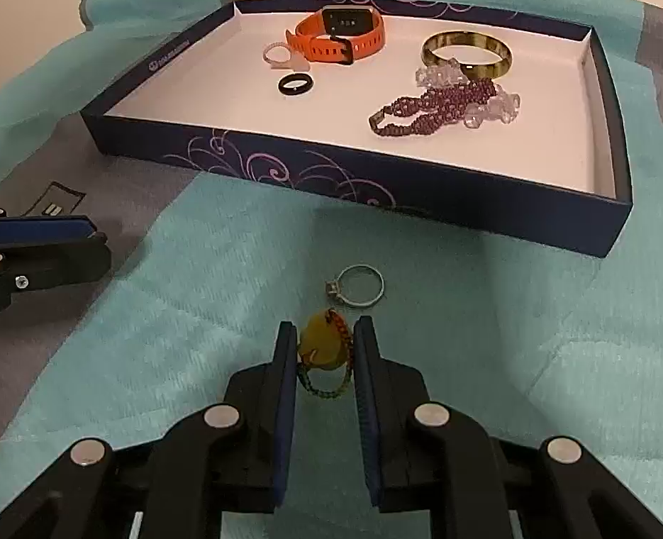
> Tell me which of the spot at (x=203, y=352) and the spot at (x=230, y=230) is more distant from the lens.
the spot at (x=230, y=230)
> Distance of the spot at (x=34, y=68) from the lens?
about 15.9 in
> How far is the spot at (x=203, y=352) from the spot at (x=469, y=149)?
about 6.1 in
